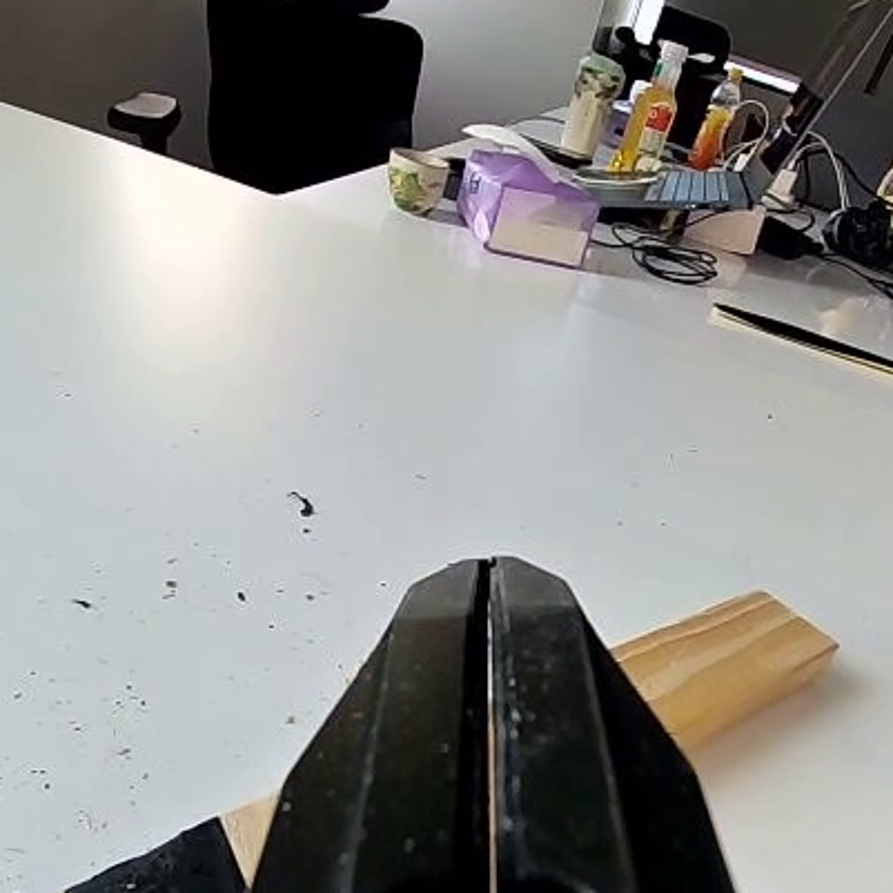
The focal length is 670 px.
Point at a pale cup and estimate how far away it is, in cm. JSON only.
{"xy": [419, 179], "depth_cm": 60.2}
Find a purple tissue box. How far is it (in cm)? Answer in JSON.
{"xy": [526, 205], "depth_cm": 57.9}
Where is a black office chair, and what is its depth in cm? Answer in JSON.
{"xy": [303, 56], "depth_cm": 146.1}
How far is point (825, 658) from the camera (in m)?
0.239
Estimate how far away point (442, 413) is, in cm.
34.3
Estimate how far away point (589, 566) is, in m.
0.272
